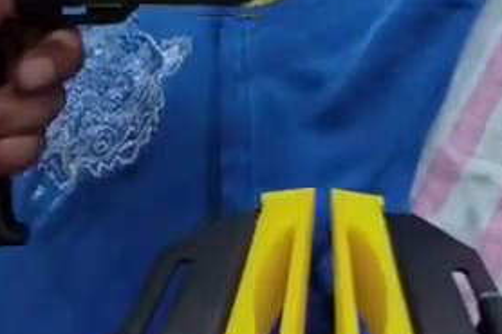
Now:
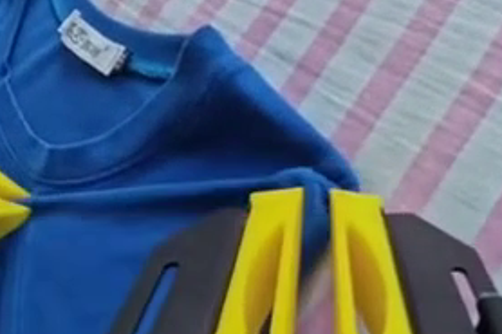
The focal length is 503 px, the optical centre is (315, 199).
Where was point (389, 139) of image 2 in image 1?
out of view
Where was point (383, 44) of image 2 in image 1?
out of view
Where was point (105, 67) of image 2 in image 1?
out of view
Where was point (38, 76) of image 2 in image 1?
out of view
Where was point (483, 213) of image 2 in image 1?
out of view
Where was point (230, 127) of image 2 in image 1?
out of view
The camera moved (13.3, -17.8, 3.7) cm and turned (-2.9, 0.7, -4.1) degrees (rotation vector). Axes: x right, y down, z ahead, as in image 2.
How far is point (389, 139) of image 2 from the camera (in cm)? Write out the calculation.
Same point in image 1: out of view, so can't triangulate
Depth ≈ 21.6 cm
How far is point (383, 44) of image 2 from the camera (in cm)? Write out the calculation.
Same point in image 1: out of view, so can't triangulate
Depth ≈ 22.9 cm
